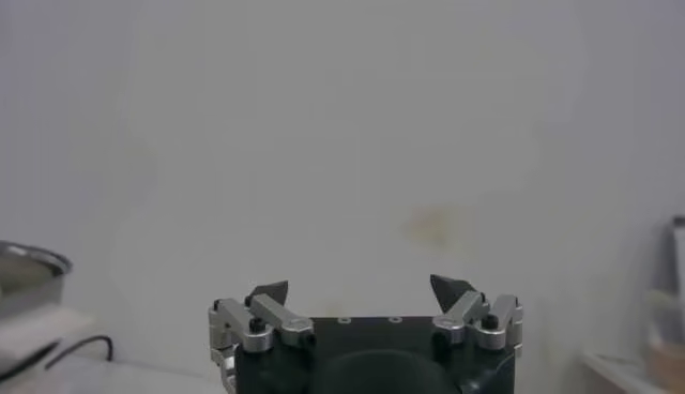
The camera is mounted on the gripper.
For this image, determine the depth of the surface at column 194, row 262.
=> 0.605 meters
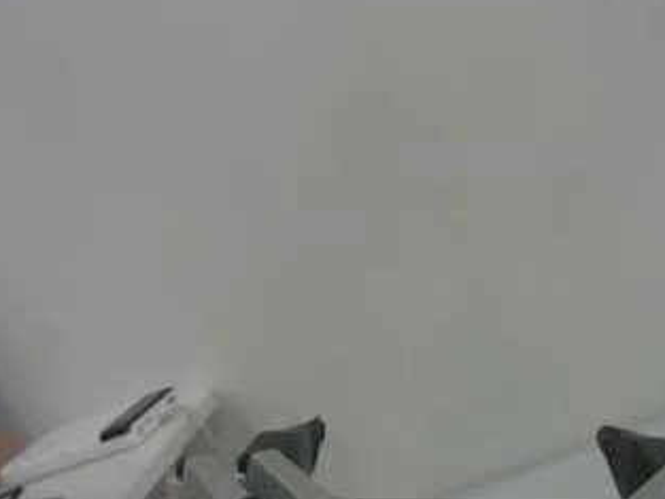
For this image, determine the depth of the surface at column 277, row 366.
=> 0.723 meters
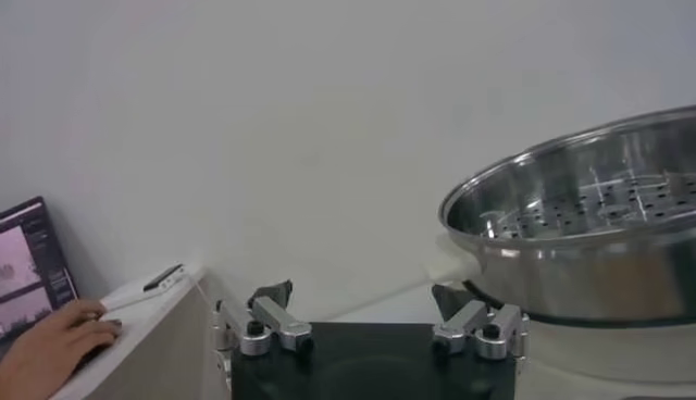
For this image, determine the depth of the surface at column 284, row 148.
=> 0.667 meters
